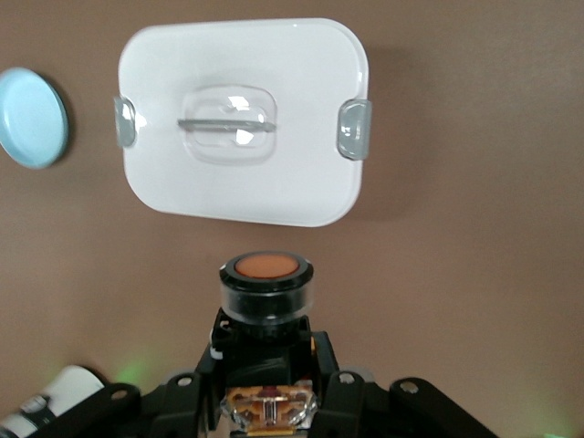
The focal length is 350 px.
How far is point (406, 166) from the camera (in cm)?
53.8
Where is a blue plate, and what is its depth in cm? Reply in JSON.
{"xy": [33, 116], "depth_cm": 71.5}
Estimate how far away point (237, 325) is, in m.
0.131
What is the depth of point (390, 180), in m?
0.549
